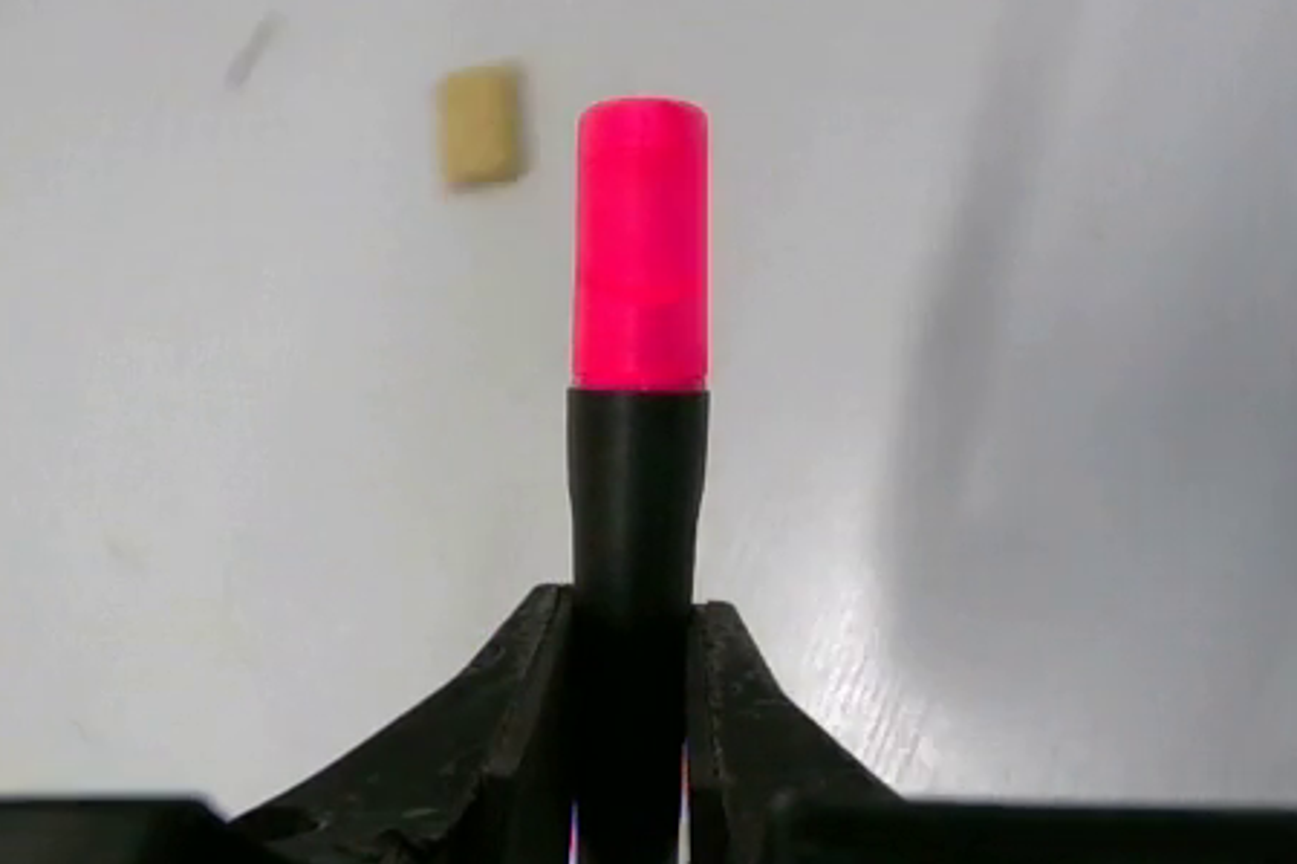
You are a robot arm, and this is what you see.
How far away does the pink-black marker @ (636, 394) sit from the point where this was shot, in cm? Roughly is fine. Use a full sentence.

From where the picture was taken, the pink-black marker @ (636, 394) is about 12 cm away.

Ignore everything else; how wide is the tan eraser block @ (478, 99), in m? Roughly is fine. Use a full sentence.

The real width of the tan eraser block @ (478, 99) is roughly 0.03 m.

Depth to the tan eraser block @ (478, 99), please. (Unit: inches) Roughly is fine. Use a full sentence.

The camera is separated from the tan eraser block @ (478, 99) by 13 in.

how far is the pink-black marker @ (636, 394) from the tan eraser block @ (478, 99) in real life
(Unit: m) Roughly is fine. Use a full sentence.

The estimated distance from the pink-black marker @ (636, 394) to the tan eraser block @ (478, 99) is 0.25 m.

